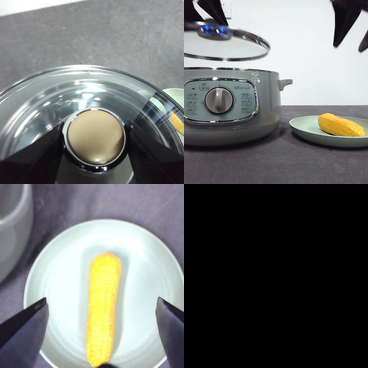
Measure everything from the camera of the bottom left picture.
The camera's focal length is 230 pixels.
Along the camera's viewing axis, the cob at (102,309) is 0.270 metres out.
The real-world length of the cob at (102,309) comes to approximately 0.130 metres.
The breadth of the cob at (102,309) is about 0.033 metres.
